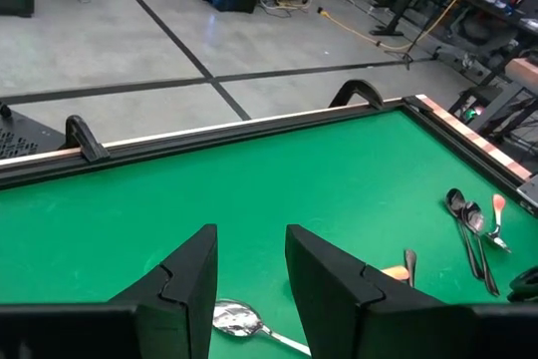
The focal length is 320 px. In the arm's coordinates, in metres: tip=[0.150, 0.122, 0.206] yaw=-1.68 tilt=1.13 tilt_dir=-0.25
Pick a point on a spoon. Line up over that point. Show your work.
Spoon: at (237, 319)
Where the gripper would land: below the picture
Offset right in the picture ≈ 0.064 m
Offset up in the picture ≈ 0.055 m
Picture right, in the arm's axes = (cos(yaw), sin(yaw)) = (cos(-1.68), sin(-1.68)) = (-0.109, -0.994)
Picture up, in the arm's axes = (-sin(yaw), cos(yaw)) = (0.994, -0.109)
Move = offset right × picture right + offset up × picture up = 0.064 × (-0.109, -0.994) + 0.055 × (0.994, -0.109) = (0.048, -0.070) m
New position = tip + move = (0.150, 0.122) + (0.048, -0.070) = (0.198, 0.052) m
Distance to move = √(0.048² + (-0.070)²) = 0.085 m
Lined up before the move (within 0.02 m)? 0.085 ≥ 0.02, so no
